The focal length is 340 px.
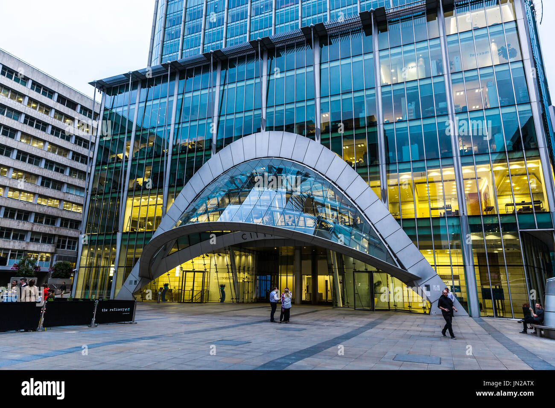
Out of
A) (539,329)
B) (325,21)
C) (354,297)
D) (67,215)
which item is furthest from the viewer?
(67,215)

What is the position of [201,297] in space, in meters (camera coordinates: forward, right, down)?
(33.38, -7.41, 9.16)

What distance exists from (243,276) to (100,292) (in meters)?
13.4

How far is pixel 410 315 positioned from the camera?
21797 mm

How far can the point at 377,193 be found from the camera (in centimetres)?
2483

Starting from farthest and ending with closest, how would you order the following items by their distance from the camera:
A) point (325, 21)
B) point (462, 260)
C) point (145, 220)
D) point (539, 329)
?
point (325, 21) → point (145, 220) → point (462, 260) → point (539, 329)

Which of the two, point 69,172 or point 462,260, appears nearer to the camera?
point 462,260

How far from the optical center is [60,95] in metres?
59.6

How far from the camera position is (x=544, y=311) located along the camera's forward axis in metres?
13.3

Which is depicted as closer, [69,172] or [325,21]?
[325,21]

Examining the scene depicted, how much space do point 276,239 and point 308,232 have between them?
37.6 ft

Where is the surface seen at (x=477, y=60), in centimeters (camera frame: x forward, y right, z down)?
(2453, 1434, -1029)

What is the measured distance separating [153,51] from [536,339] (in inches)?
2449

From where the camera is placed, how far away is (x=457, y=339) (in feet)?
38.2

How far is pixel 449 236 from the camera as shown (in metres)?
22.4

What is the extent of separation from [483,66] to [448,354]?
2304 cm

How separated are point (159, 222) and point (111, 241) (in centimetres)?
590

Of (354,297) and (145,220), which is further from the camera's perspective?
(145,220)

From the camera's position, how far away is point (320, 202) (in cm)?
2333

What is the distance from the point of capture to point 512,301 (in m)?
20.4

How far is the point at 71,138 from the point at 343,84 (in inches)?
2115

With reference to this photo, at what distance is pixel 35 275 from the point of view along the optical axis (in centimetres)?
4597

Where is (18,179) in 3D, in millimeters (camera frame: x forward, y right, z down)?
(51594, -39074, -3646)
